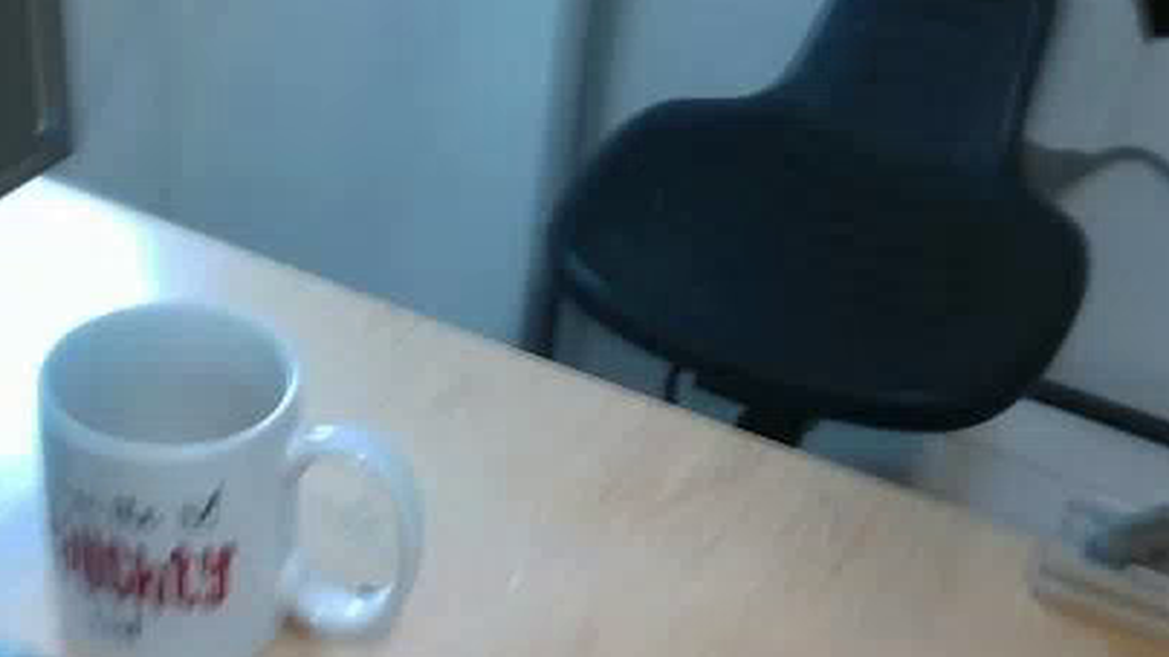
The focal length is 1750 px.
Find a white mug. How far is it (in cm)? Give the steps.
Location: (183, 470)
Edge pixels: (47, 503), (403, 461)
Apparent size = √((403 - 47)² + (503 - 461)²) = 358 px
Real size ≈ 10.9 cm
Depth = focal length × real size / apparent size = 1750 × 10.9 / 358 = 53.3 cm
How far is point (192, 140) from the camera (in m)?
1.561
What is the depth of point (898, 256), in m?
1.122
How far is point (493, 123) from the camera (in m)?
1.397
